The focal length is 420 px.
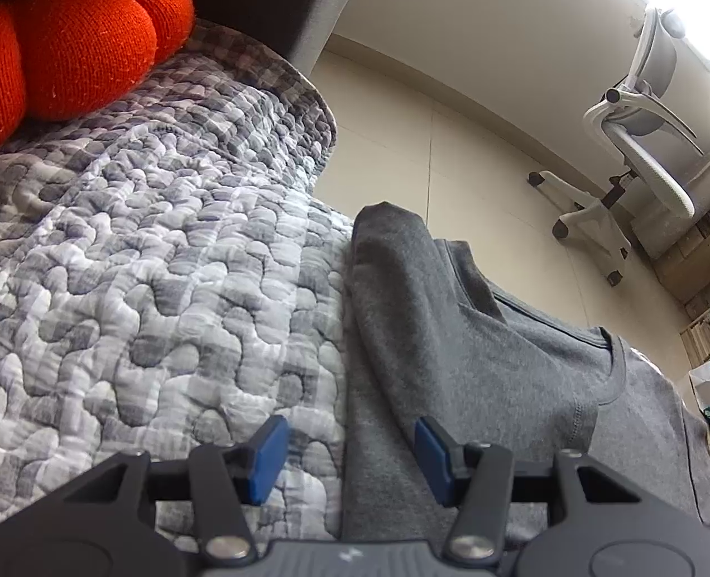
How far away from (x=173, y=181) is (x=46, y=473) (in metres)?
0.19

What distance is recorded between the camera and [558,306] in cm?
114.0

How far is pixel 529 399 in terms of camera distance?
0.724ft

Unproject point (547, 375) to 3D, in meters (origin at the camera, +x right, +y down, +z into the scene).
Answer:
(0.121, 0.052, 0.238)

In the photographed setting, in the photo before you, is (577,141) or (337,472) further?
(577,141)

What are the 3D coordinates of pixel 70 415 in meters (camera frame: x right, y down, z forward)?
(-0.109, 0.045, 0.126)

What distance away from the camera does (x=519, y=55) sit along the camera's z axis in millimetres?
1588

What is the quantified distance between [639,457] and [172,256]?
1.114 feet

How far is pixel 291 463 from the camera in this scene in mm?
155

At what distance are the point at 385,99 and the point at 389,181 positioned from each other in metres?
0.61

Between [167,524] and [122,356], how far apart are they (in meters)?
0.07

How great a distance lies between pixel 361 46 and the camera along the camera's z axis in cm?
168.9

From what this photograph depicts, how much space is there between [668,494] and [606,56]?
1983 millimetres

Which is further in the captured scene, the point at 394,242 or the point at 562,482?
the point at 394,242

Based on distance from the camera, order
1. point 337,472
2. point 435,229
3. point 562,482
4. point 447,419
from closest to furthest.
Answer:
point 562,482 → point 337,472 → point 447,419 → point 435,229

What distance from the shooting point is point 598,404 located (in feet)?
0.83

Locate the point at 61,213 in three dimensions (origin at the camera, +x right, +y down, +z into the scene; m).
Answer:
(-0.159, -0.045, 0.185)

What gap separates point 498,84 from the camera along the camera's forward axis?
1.71m

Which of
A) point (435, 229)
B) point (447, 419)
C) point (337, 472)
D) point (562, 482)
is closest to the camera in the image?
point (562, 482)

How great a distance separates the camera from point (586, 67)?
153.1cm

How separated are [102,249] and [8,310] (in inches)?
2.29

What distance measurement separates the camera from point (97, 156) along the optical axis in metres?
0.22

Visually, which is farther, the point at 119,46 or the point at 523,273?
the point at 523,273
